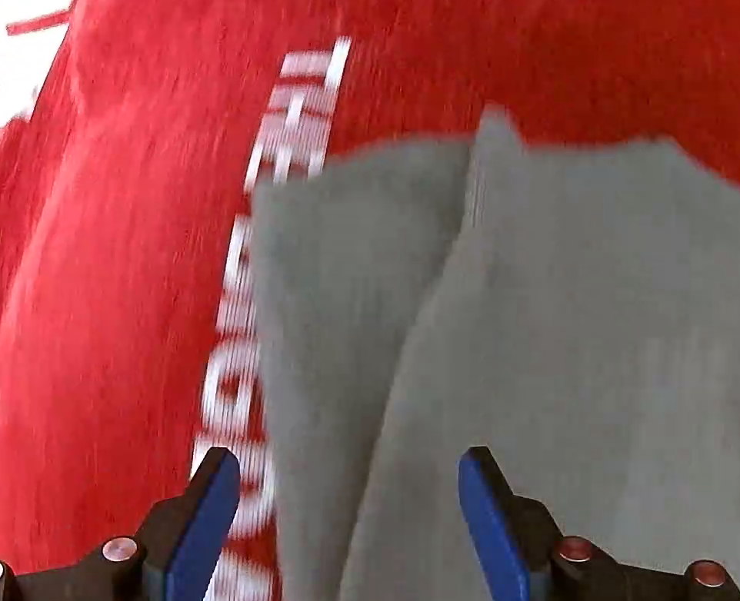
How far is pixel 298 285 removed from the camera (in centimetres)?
16.6

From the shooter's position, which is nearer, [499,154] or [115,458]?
[115,458]

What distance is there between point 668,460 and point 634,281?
0.08 metres

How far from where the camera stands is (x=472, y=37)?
7.48 inches

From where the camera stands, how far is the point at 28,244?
20.8cm

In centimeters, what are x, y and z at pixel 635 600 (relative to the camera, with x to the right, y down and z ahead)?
(4.7, 5.1, 6.1)

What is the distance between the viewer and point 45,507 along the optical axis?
14.9 centimetres

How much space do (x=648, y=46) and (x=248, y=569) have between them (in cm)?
27.1

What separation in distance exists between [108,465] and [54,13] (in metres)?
0.26

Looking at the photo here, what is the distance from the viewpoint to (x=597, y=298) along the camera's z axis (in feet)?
0.61

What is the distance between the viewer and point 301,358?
0.16 meters

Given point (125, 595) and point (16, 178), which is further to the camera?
point (16, 178)

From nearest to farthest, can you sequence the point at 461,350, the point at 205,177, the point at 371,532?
the point at 371,532 → the point at 461,350 → the point at 205,177

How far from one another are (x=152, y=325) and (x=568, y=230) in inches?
7.08

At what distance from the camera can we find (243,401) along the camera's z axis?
16.5 cm

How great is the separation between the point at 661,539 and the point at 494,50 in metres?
0.23

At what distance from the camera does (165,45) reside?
0.21 m

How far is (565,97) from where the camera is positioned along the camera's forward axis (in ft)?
0.67

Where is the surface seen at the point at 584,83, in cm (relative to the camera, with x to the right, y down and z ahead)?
(10.3, -10.6, 19.4)

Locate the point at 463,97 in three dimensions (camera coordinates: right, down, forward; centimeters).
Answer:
(4.6, -10.0, 21.5)

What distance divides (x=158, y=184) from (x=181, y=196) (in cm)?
1.6

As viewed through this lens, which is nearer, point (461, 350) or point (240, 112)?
point (461, 350)

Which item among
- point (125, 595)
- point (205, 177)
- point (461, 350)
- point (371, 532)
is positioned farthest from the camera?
point (205, 177)
